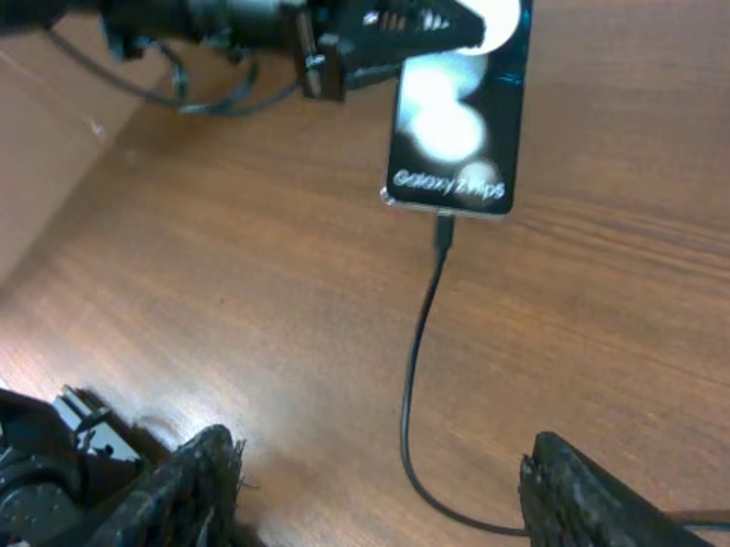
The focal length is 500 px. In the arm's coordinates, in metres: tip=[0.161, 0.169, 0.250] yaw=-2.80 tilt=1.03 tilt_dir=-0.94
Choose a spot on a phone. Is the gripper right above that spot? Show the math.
Phone: pixel (452, 173)
Spot straight below the gripper: (571, 530)
Offset right in the image ≈ -0.014 m
Offset up in the image ≈ 0.167 m
Image right, in the arm's axes = (cos(yaw), sin(yaw)) = (cos(-2.80), sin(-2.80)) = (-0.942, -0.335)
Image up, in the arm's axes = (-sin(yaw), cos(yaw)) = (0.335, -0.942)
Move = offset right × image right + offset up × image up = -0.014 × (-0.942, -0.335) + 0.167 × (0.335, -0.942) = (0.069, -0.153) m
Target = tip + move = (0.161, 0.169) + (0.069, -0.153) = (0.230, 0.016) m
Length of the move = √(0.069² + (-0.153)²) = 0.168 m
Lined up (within 0.02 m)? 0.168 ≥ 0.02, so no
